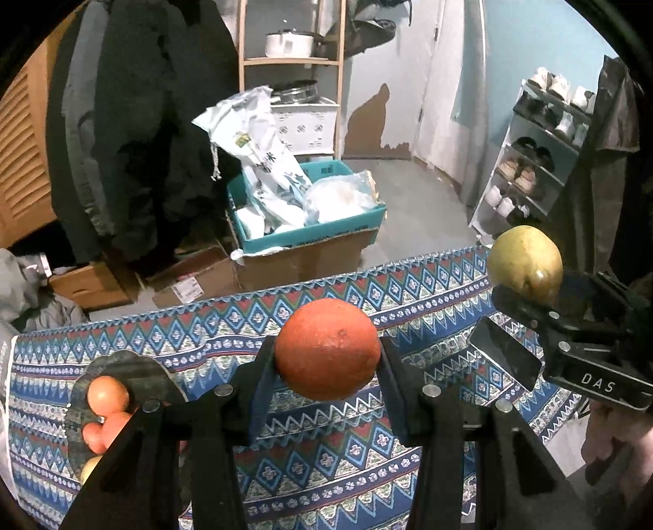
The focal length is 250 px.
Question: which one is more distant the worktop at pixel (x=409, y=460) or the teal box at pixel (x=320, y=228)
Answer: It's the teal box.

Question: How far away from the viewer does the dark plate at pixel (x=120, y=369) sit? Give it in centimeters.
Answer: Looks like 25.4 cm.

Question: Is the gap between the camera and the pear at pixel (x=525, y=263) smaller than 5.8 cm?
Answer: no

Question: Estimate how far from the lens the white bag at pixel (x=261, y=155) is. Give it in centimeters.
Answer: I'd estimate 48.4 cm.

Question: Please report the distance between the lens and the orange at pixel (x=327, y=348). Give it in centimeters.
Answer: 9.2 cm.

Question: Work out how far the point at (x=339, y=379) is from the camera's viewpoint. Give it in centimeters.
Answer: Depth: 9.1 cm.

